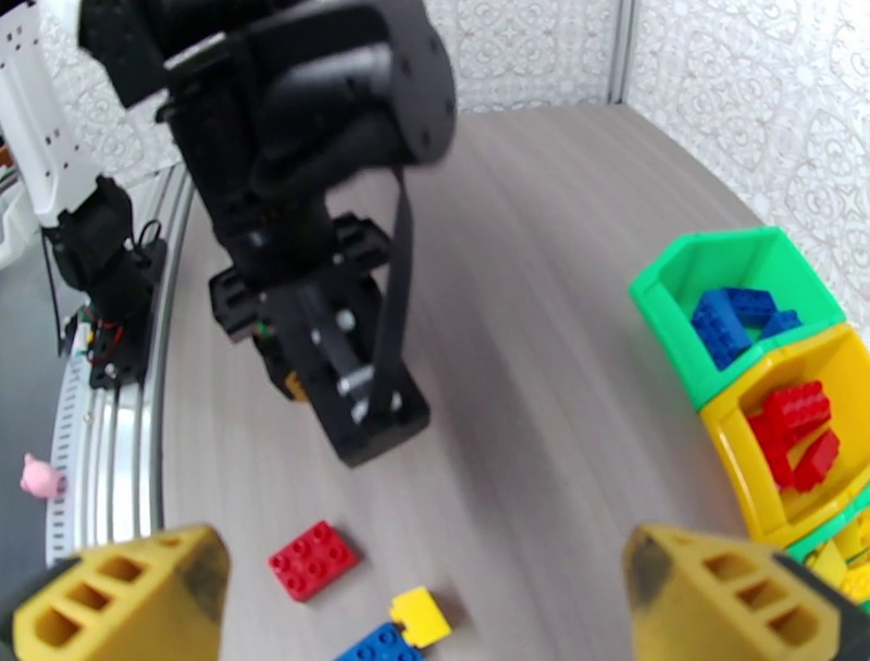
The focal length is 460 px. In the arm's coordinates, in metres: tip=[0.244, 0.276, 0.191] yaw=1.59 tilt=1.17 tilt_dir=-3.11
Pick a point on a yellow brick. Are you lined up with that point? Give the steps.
Yellow brick: pixel (422, 614)
Where the gripper would land if lowered straight down: (447, 615)
Offset right in the image ≈ -0.013 m
Offset up in the image ≈ -0.002 m
Image right, in the arm's axes = (cos(yaw), sin(yaw)) = (cos(1.59), sin(1.59)) = (-0.019, 1.000)
Image up, in the arm's axes = (-sin(yaw), cos(yaw)) = (-1.000, -0.019)
Move = offset right × image right + offset up × image up = -0.013 × (-0.019, 1.000) + (-0.002) × (-1.000, -0.019) = (0.002, -0.013) m
Target = tip + move = (0.244, 0.276) + (0.002, -0.013) = (0.246, 0.263) m
Length of the move = √(0.002² + (-0.013)²) = 0.013 m
Lined up (within 0.02 m)? 0.013 < 0.02, so yes
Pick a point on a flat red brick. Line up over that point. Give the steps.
Flat red brick: pixel (312, 559)
Where the gripper would land if lowered straight down: (447, 615)
Offset right in the image ≈ -0.078 m
Offset up in the image ≈ 0.031 m
Image right, in the arm's axes = (cos(yaw), sin(yaw)) = (cos(1.59), sin(1.59)) = (-0.019, 1.000)
Image up, in the arm's axes = (-sin(yaw), cos(yaw)) = (-1.000, -0.019)
Move = offset right × image right + offset up × image up = -0.078 × (-0.019, 1.000) + 0.031 × (-1.000, -0.019) = (-0.030, -0.079) m
Target = tip + move = (0.244, 0.276) + (-0.030, -0.079) = (0.214, 0.197) m
Length of the move = √((-0.030)² + (-0.079)²) = 0.085 m
Already lined up (within 0.02 m)? 0.085 ≥ 0.02, so no
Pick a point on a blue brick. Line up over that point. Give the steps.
Blue brick: pixel (381, 645)
Where the gripper would land if lowered straight down: (447, 615)
Offset right in the image ≈ -0.036 m
Offset up in the image ≈ -0.021 m
Image right, in the arm's axes = (cos(yaw), sin(yaw)) = (cos(1.59), sin(1.59)) = (-0.019, 1.000)
Image up, in the arm's axes = (-sin(yaw), cos(yaw)) = (-1.000, -0.019)
Move = offset right × image right + offset up × image up = -0.036 × (-0.019, 1.000) + (-0.021) × (-1.000, -0.019) = (0.022, -0.036) m
Target = tip + move = (0.244, 0.276) + (0.022, -0.036) = (0.266, 0.240) m
Length of the move = √(0.022² + (-0.036)²) = 0.042 m
Already lined up (within 0.02 m)? 0.042 ≥ 0.02, so no
